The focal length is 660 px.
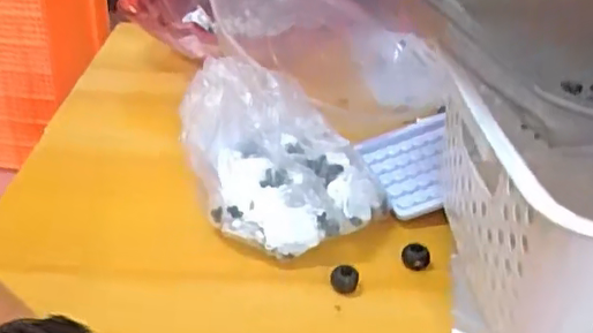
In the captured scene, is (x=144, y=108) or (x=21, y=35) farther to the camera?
(x=21, y=35)

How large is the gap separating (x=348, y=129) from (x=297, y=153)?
0.303 ft

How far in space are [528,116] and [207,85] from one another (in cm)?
26.0

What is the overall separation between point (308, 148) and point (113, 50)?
37.0 cm

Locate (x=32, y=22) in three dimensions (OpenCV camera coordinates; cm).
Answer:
(-51.6, -28.2, 127.2)

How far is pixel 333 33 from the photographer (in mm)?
649

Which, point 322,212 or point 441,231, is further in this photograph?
point 441,231

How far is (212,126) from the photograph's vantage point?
464mm

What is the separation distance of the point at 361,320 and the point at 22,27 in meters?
1.121

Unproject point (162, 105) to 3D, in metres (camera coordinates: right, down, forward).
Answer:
(-0.122, -0.056, 0.596)

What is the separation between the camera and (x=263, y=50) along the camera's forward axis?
613mm

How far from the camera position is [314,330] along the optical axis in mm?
375

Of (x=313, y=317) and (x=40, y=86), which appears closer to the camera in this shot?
(x=313, y=317)

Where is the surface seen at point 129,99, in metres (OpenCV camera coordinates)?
(-0.161, -0.065, 0.631)

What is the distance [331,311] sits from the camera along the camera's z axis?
388 mm

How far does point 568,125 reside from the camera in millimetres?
294

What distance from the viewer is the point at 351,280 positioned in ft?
1.307

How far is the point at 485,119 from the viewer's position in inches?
12.25

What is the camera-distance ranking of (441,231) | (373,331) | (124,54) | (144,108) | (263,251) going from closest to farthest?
(373,331)
(263,251)
(441,231)
(144,108)
(124,54)

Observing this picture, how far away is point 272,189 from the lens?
0.425 m

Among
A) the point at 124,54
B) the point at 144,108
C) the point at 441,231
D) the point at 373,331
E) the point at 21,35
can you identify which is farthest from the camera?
the point at 21,35

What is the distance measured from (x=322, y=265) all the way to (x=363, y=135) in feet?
0.503

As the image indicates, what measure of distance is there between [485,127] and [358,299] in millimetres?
142
